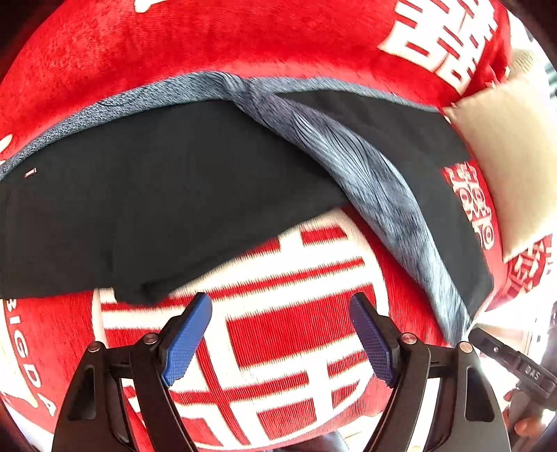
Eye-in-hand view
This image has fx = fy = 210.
**Question:** Depth of the black pants at column 174, row 194 from the viewer? No need to be exact. Use a full sentence.
**Answer:** From the viewpoint of this photo, the black pants at column 174, row 194 are 16 cm away.

**Question:** How far off is the point at column 325, row 135 from whoever took this picture? No need to be exact. Use a full sentence.
**Answer:** The camera depth at the point at column 325, row 135 is 17 cm.

